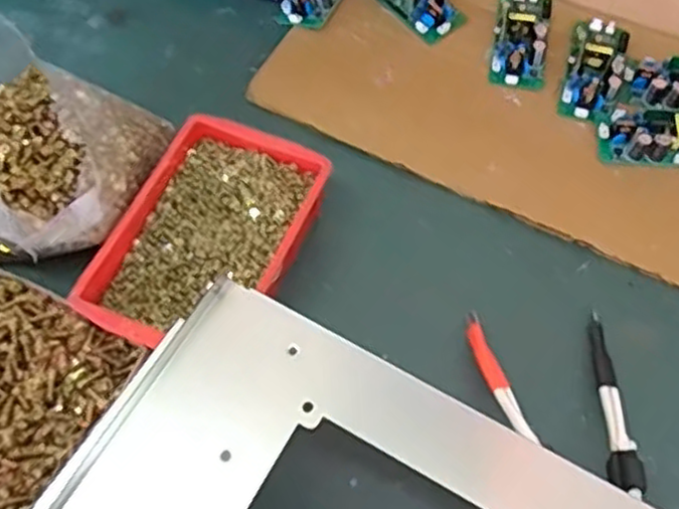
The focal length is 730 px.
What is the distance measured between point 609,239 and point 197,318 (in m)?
0.38

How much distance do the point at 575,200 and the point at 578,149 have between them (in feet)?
0.18

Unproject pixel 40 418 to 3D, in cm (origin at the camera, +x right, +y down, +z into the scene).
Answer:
(-20.9, 11.4, 52.6)

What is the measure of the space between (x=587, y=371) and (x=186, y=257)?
1.084ft

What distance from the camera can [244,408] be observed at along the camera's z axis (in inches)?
16.43

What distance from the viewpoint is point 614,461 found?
1.719 feet

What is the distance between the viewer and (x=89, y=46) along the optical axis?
2.432ft

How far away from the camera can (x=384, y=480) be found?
546mm

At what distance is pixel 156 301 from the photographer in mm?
569

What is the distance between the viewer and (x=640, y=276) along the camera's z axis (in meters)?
0.62

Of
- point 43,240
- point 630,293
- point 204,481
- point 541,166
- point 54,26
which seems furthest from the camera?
point 54,26

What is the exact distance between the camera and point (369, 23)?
74.4cm

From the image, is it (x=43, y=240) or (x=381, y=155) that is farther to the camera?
(x=381, y=155)

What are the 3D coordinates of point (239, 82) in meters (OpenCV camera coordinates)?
(-0.098, -0.170, 0.715)

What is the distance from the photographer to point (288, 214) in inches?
23.37

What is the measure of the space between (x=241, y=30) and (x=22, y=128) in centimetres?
24.4

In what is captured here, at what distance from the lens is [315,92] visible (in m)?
0.70

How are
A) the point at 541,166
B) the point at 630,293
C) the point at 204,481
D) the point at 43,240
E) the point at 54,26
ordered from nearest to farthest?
the point at 204,481, the point at 43,240, the point at 630,293, the point at 541,166, the point at 54,26

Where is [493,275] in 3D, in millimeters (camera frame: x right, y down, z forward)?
(133, 18, 628)

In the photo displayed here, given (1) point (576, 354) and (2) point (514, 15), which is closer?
(1) point (576, 354)

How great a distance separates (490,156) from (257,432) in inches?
14.62

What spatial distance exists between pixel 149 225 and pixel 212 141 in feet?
0.31

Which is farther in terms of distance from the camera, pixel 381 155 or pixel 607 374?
pixel 381 155
